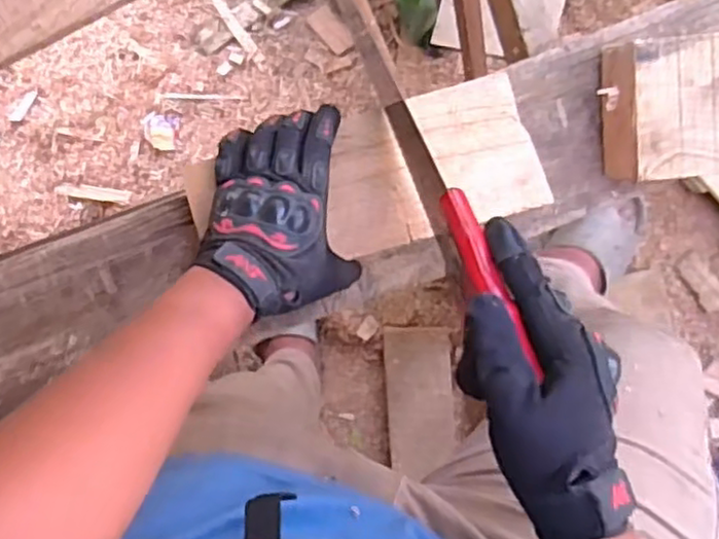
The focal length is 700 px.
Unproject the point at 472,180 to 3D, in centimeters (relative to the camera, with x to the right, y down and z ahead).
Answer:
(9.1, -7.6, 58.8)

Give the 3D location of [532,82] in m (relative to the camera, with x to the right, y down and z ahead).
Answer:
(0.157, -0.175, 0.650)

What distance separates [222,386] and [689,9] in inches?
24.77

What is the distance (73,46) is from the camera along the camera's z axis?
1.445 m

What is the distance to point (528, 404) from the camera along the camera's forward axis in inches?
16.58

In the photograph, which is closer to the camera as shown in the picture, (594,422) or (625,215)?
(594,422)

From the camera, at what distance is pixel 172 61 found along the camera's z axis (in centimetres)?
142.1

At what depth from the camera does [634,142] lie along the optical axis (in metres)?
0.613

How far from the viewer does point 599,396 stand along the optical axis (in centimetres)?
42.9

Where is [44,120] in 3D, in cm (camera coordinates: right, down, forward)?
(-63.4, -29.9, 132.5)

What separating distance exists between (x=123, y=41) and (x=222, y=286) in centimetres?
118.8

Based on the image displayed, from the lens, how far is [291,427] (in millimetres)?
660

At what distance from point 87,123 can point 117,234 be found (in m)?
0.806

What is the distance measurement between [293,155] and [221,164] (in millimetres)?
60

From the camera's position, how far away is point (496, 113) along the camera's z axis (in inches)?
23.10

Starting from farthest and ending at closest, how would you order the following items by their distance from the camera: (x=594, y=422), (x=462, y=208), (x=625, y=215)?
(x=625, y=215)
(x=462, y=208)
(x=594, y=422)

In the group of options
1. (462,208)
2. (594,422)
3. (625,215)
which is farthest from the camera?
(625,215)

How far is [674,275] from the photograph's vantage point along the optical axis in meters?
1.344

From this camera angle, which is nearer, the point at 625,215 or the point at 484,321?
the point at 484,321

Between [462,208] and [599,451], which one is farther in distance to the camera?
[462,208]

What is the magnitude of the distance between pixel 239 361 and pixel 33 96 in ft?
2.289

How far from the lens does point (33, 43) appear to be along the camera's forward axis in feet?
1.976

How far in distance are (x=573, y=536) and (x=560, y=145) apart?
0.358 m
